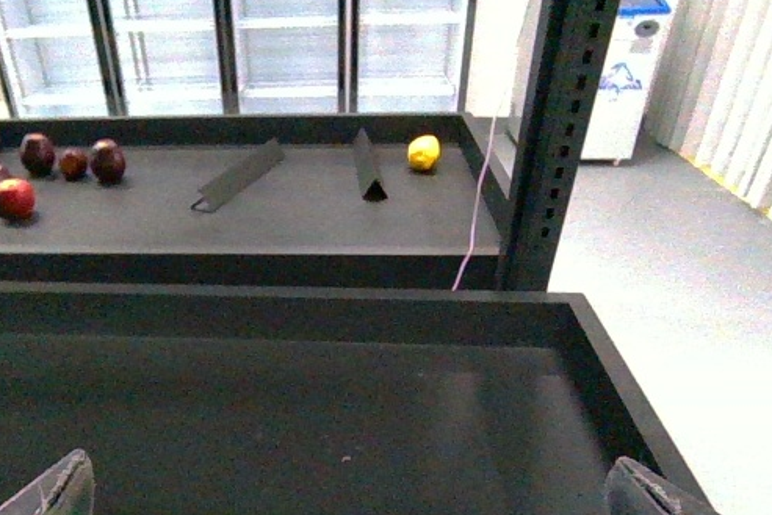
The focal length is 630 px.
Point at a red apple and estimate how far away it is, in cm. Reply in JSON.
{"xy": [13, 196], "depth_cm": 119.6}
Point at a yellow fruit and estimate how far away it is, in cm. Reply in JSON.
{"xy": [425, 149], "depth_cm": 131.9}
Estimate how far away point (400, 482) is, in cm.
62.5
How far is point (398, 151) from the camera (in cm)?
145.7
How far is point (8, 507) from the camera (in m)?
0.080
